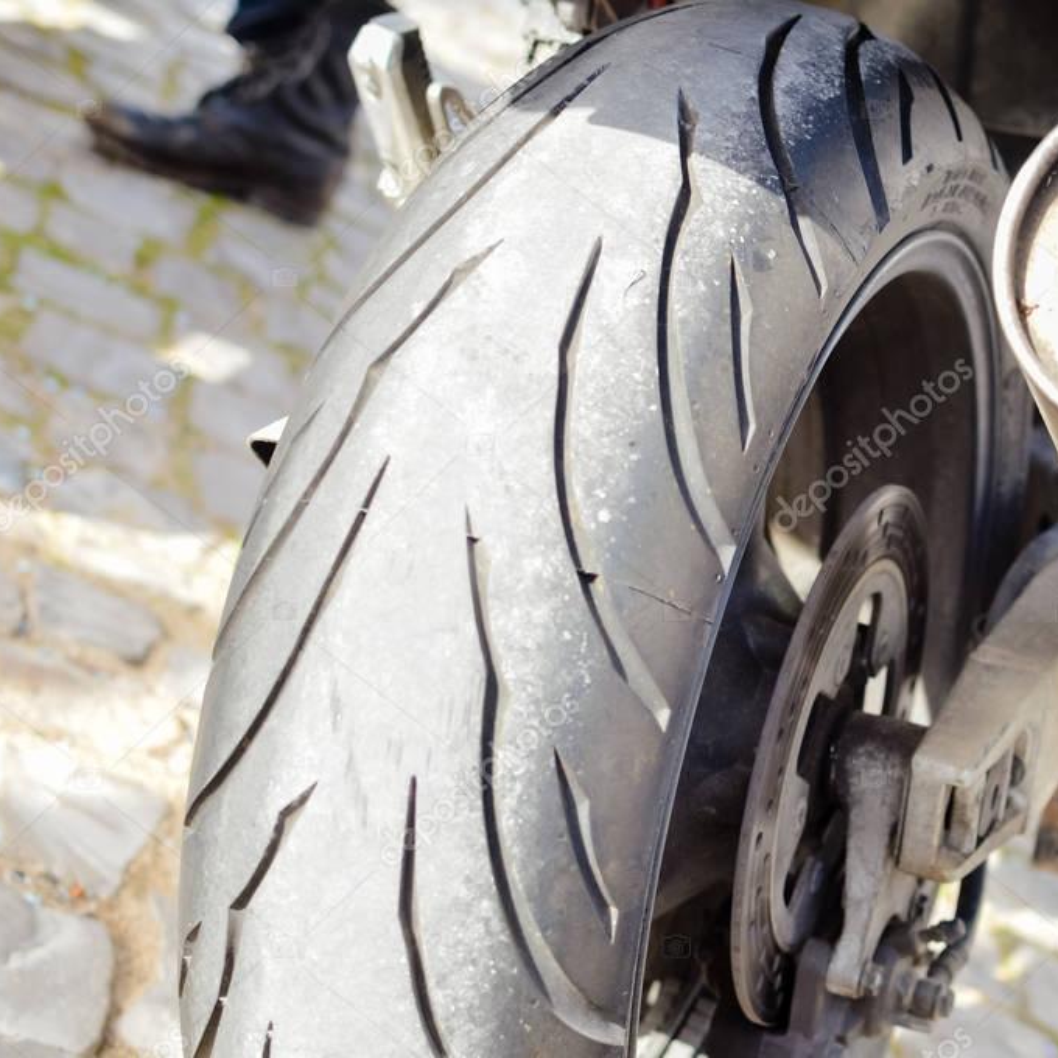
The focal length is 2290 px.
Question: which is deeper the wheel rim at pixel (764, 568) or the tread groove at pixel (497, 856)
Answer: Farther: the wheel rim

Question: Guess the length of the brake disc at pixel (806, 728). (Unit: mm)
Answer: It measures roughly 199 mm.

